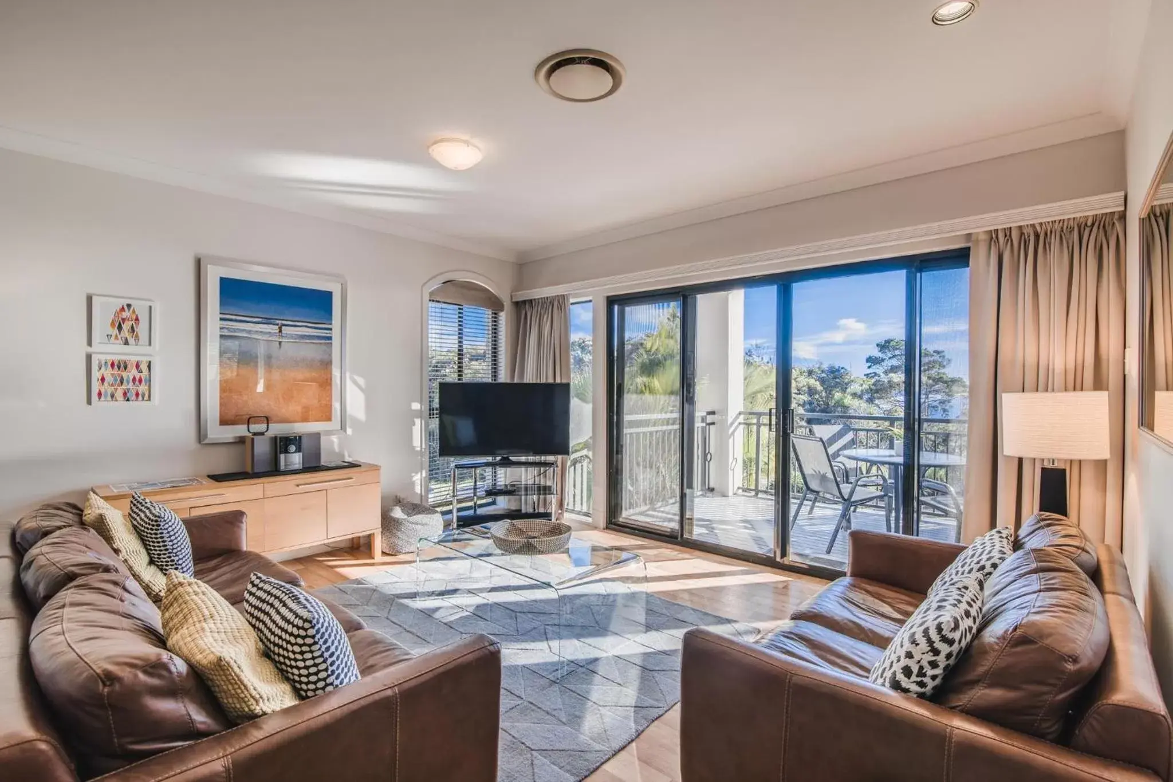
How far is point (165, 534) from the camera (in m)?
2.297
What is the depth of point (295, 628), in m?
1.300
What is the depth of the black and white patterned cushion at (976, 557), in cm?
186.9
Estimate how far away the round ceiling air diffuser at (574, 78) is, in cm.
225.0
